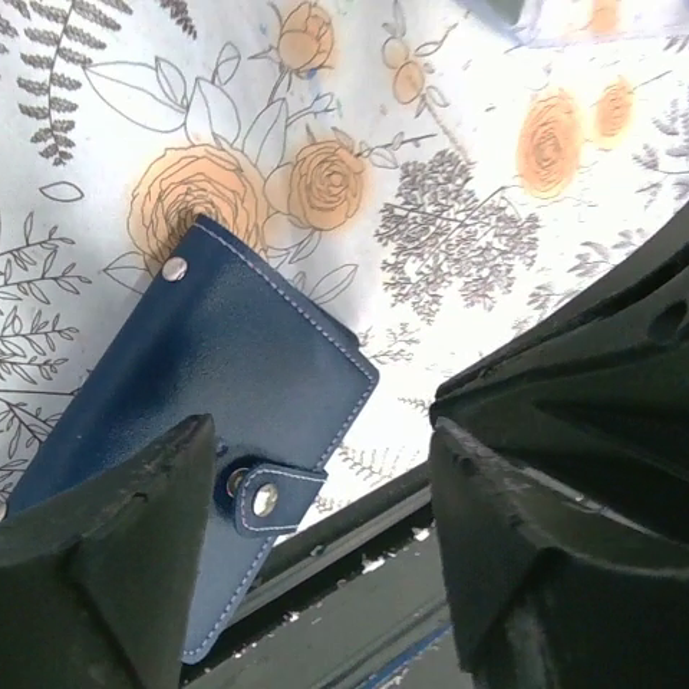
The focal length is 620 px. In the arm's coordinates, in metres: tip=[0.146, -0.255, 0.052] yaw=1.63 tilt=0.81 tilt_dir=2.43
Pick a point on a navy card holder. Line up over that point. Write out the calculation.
Navy card holder: pixel (227, 350)
Where the gripper would land: (258, 392)
Error right in the image ≈ -0.008 m
Error up in the image ≈ 0.014 m
Image right, in the arm's axes = (cos(yaw), sin(yaw)) = (cos(1.63), sin(1.63)) = (-0.059, 0.998)
Image up, in the arm's axes = (-sin(yaw), cos(yaw)) = (-0.998, -0.059)
Move = error right × image right + error up × image up = -0.008 × (-0.059, 0.998) + 0.014 × (-0.998, -0.059) = (-0.013, -0.009) m
Goal = tip + move = (0.146, -0.255) + (-0.013, -0.009) = (0.133, -0.264) m
Distance to move = √((-0.013)² + (-0.009)²) = 0.016 m
Lined up to begin with (within 0.02 m)? 0.016 < 0.02, so yes
